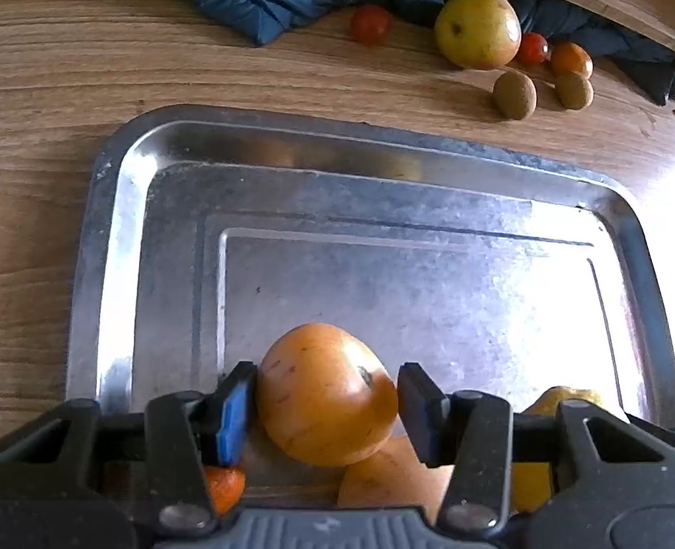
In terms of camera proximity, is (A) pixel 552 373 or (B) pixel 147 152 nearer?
(B) pixel 147 152

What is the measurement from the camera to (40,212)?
17.0 cm

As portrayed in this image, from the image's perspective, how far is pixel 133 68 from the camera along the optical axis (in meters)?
0.208

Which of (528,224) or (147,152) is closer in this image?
(147,152)

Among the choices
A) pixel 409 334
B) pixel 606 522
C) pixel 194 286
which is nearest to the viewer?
pixel 606 522

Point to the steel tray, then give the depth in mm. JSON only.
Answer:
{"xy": [113, 247], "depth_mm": 162}

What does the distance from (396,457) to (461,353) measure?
71 millimetres

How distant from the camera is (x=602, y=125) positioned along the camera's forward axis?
0.309 meters

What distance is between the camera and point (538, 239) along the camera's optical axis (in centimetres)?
24.2

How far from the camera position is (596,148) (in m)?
0.295

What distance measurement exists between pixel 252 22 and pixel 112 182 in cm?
12.2

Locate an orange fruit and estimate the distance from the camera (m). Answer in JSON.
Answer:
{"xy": [327, 395], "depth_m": 0.135}

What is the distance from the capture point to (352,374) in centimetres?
13.8

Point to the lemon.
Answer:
(555, 394)

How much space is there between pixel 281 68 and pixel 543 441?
213 millimetres

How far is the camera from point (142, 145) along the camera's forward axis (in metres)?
0.179

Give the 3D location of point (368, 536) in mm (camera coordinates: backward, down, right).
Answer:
(-55, 33, 4)

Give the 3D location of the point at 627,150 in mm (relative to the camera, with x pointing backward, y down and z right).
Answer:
(-308, -90, 217)

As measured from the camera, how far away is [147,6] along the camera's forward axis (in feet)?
0.741

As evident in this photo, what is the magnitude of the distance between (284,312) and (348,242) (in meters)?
0.042
